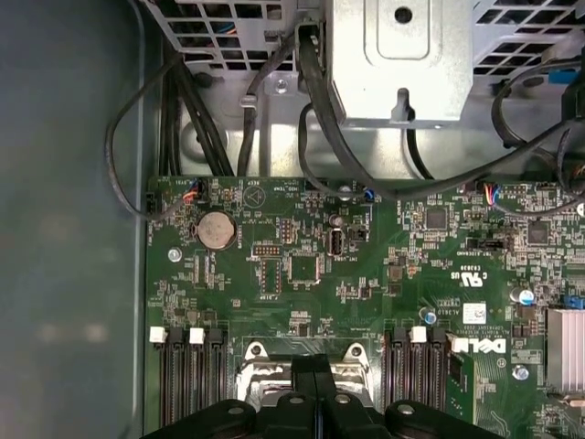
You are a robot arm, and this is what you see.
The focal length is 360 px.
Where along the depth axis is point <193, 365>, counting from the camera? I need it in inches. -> 7.8 in
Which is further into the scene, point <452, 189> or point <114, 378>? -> point <452, 189>
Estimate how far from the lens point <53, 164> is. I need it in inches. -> 5.0 in
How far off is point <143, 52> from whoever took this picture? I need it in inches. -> 7.7 in
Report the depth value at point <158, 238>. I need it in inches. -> 8.0 in
